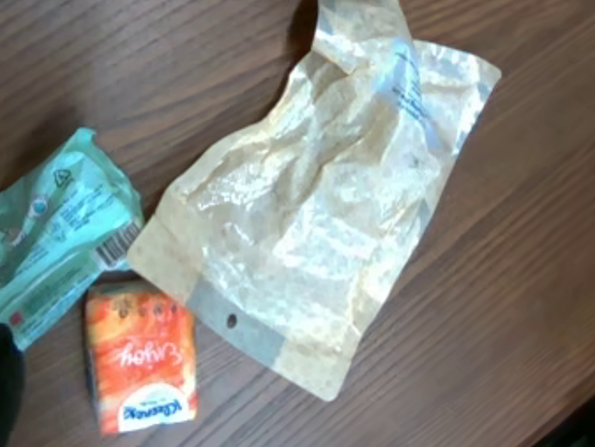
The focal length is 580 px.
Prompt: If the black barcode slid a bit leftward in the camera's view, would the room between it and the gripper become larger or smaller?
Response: Larger

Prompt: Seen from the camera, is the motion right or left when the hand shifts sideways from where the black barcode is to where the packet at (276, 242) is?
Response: Right

